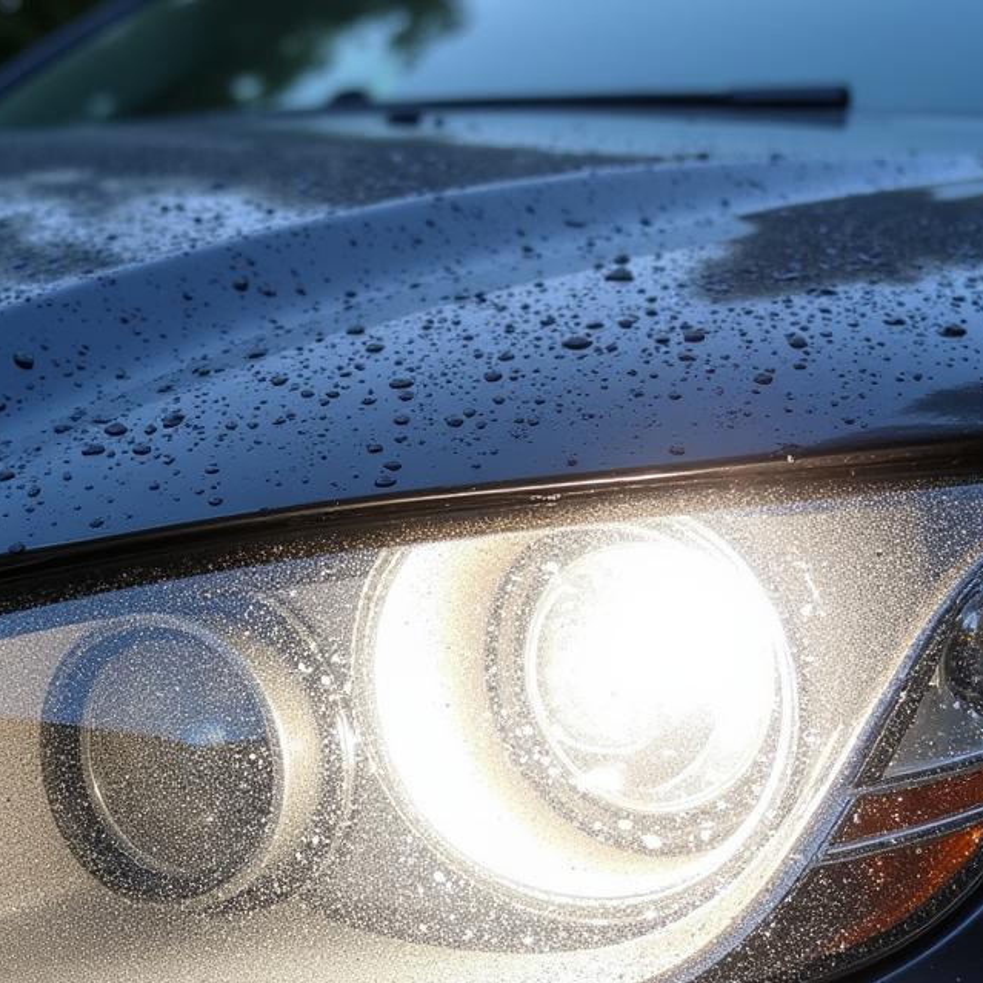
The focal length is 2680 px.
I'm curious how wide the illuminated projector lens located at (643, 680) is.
About 4.2 inches
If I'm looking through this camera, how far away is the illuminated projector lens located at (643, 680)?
About 38.3 inches
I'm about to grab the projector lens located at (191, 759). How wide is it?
About 4.0 inches
